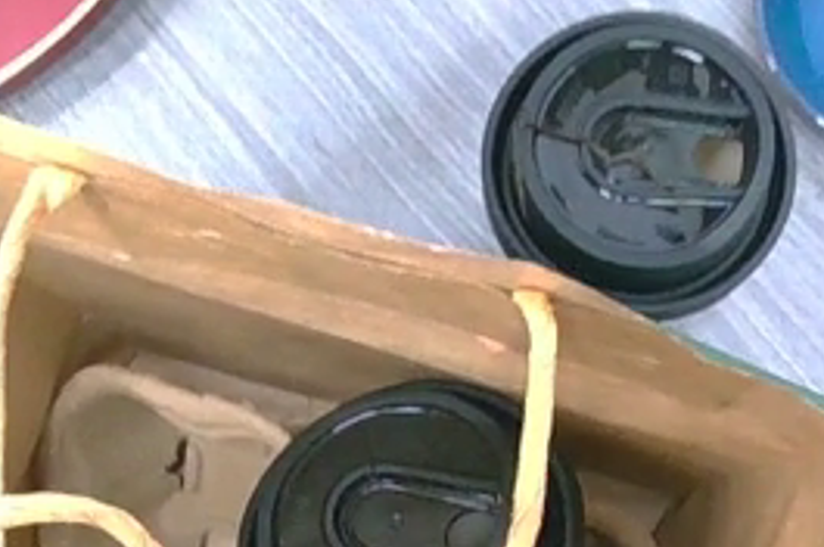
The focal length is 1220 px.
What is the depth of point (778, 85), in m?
0.455
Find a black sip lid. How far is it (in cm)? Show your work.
Position in the image: (638, 150)
Edges: (502, 94), (784, 218)
Span in pixels = sqrt((784 - 502)**2 + (218 - 94)**2) = 308 px
Physical span ~ 8.7 cm
Depth = focal length * physical span / span in pixels = 1220 * 8.7 / 308 = 34.5 cm
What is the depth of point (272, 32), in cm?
46.4
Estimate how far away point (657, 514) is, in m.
0.386
